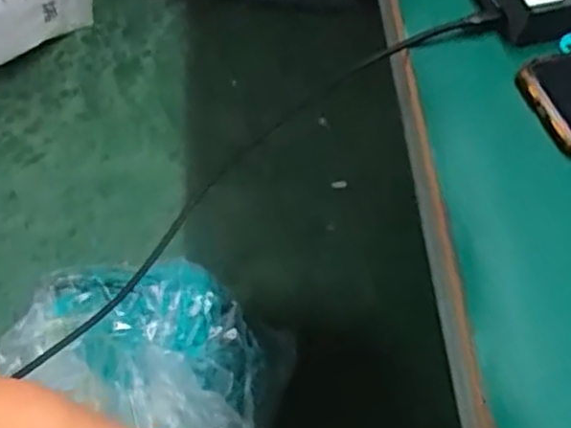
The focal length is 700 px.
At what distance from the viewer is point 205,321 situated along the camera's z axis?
40.04 inches

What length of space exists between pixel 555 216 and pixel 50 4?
133.6 centimetres

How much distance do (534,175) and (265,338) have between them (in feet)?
2.432

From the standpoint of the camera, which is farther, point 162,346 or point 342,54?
point 342,54

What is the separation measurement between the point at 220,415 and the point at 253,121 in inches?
31.12

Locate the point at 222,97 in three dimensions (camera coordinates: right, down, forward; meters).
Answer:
(-0.144, -0.255, 1.558)

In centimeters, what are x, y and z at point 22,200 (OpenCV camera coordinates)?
(-53.0, -2.8, 135.3)

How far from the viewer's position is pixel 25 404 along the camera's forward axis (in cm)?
28.9

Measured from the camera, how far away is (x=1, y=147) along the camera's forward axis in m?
1.411

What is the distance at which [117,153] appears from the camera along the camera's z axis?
4.878 ft

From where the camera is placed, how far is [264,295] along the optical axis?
1265 millimetres

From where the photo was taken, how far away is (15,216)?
1.302 metres

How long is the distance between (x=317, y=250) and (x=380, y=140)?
26.5 cm

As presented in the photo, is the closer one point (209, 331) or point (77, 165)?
point (209, 331)

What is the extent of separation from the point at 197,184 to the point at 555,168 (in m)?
0.930

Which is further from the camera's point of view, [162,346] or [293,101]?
[293,101]

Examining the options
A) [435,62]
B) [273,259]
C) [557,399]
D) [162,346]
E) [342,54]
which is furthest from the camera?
[342,54]

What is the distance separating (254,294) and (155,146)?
0.383m

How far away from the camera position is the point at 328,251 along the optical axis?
128.5 cm

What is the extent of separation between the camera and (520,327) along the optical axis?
1.344 feet

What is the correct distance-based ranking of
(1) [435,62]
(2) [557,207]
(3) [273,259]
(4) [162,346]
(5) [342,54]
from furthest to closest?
(5) [342,54], (3) [273,259], (4) [162,346], (1) [435,62], (2) [557,207]

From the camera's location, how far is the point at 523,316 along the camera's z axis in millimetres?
413

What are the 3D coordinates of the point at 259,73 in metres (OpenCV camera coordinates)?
(-0.065, -0.303, 1.557)
